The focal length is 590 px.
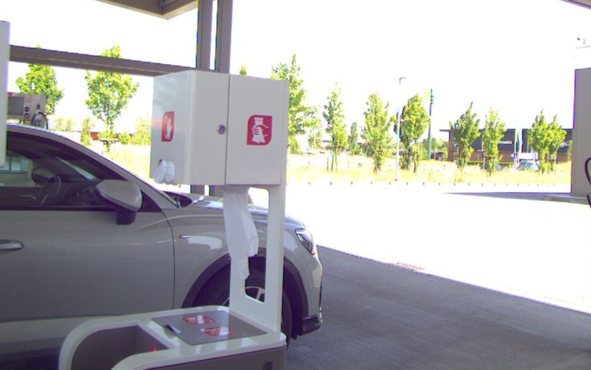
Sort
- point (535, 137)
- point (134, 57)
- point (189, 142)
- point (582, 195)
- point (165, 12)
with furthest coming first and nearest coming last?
point (535, 137) → point (165, 12) → point (134, 57) → point (582, 195) → point (189, 142)

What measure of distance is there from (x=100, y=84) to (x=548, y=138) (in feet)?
144

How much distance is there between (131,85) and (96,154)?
22.0 m

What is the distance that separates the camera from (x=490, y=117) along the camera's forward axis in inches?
1673

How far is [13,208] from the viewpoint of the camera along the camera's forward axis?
112 inches

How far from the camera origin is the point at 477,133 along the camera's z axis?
43033mm

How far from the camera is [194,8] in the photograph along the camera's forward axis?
9815mm

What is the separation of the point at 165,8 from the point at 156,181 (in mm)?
13208

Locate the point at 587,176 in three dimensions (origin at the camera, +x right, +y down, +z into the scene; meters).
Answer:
(2.11, -0.07, 4.35)

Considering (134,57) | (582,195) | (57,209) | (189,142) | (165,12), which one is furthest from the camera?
(165,12)

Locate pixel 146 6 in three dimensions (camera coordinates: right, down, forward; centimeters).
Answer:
(-374, -429, 1431)

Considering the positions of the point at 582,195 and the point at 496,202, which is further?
the point at 496,202

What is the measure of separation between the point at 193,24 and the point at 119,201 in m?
7.66

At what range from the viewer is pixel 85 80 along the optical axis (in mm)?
23334

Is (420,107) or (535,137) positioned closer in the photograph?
(420,107)

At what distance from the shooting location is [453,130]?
4806cm

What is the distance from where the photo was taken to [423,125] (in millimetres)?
39503

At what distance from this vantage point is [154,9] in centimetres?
1445

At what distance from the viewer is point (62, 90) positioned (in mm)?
27668

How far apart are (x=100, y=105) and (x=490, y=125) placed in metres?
29.5

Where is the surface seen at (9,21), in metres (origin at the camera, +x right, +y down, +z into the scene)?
(-0.73, -0.40, 1.45)

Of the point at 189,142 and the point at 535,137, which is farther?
the point at 535,137

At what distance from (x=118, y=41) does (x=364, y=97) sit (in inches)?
603
